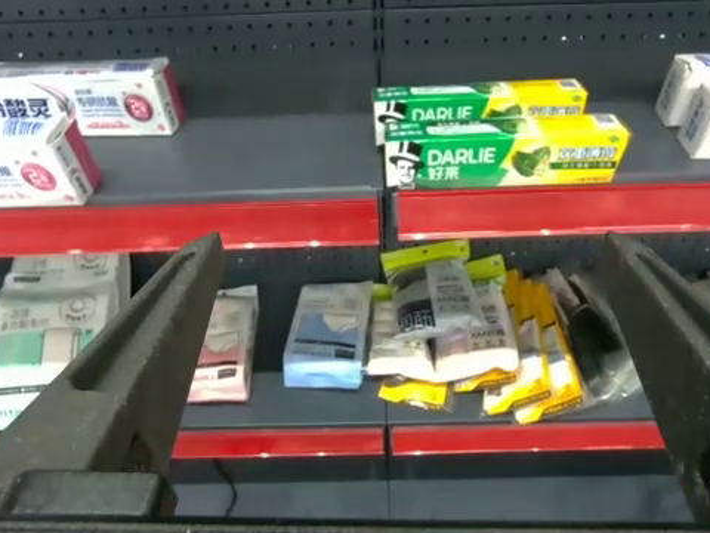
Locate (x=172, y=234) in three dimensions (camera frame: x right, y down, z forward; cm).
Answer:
(-15.7, -2.7, 42.7)

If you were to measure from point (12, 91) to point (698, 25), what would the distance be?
2.570 ft

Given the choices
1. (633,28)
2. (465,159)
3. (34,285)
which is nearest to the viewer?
(465,159)

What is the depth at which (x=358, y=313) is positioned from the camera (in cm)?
80.4

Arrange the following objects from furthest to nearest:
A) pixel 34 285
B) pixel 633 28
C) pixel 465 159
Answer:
pixel 34 285 > pixel 633 28 > pixel 465 159

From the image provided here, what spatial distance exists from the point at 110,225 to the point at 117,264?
1.415 ft

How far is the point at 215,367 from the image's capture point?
2.479ft

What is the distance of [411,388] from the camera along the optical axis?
73.6 cm

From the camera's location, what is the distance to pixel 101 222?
1.405ft

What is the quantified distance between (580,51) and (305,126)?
1.258ft

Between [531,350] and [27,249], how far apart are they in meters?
0.624

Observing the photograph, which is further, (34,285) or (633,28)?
(34,285)

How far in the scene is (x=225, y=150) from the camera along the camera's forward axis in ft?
1.549

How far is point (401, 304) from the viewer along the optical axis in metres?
0.788

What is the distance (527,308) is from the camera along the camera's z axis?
777mm

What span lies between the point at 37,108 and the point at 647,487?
1.165 metres

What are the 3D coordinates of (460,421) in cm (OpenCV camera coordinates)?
(15.1, 22.3, 70.1)

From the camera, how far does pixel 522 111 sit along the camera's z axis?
1.412 feet

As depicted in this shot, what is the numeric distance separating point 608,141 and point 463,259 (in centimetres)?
47.9

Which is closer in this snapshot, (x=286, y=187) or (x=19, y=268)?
(x=286, y=187)

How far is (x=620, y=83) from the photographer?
54.1 cm

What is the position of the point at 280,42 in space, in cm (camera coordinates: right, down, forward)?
(-9.6, -28.7, 63.4)
